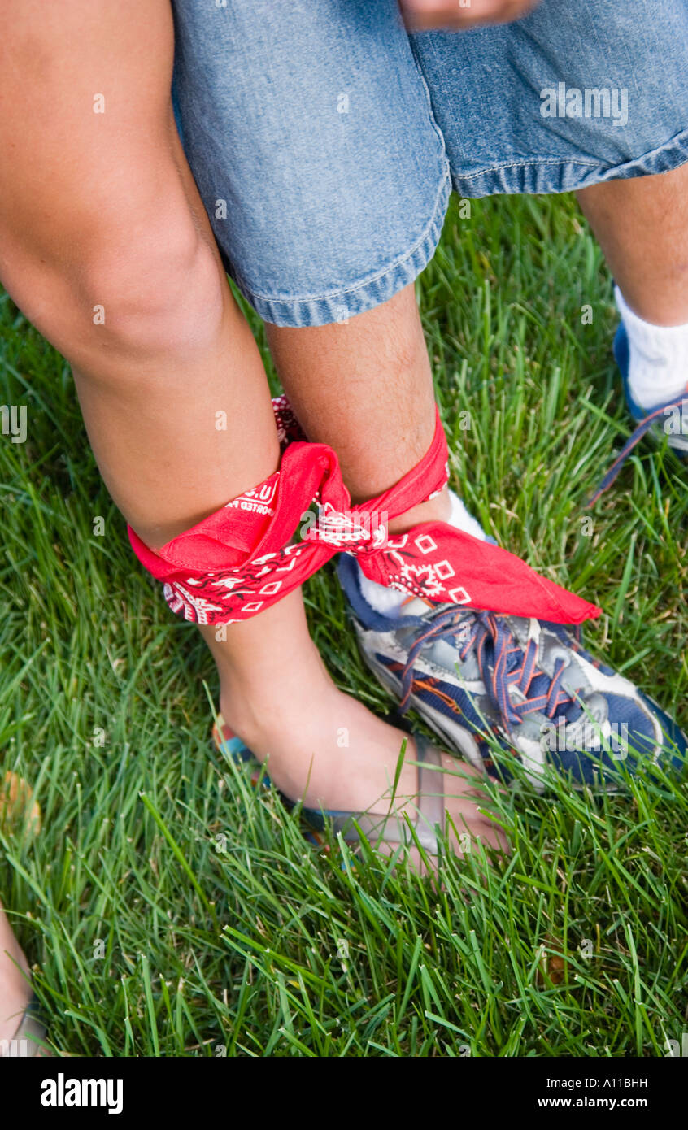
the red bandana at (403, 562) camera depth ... 969 mm
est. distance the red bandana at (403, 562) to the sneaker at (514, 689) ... 135 mm
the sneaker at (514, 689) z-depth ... 1007 mm
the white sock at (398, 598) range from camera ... 1048 mm
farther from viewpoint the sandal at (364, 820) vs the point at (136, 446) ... the sandal at (364, 820)
